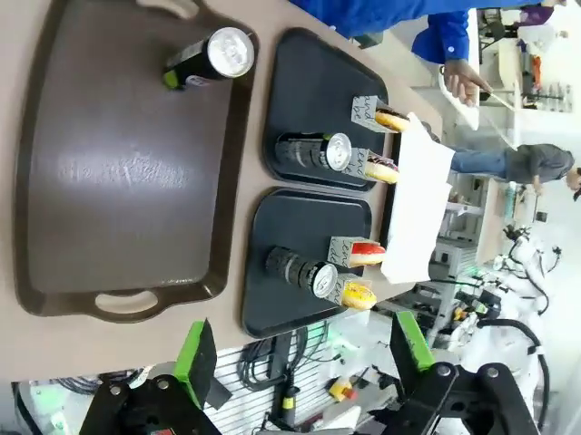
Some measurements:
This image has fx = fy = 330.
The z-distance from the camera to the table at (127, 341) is 0.389 m.
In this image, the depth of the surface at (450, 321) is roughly 2.415 m.
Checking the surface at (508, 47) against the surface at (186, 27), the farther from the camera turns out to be the surface at (508, 47).
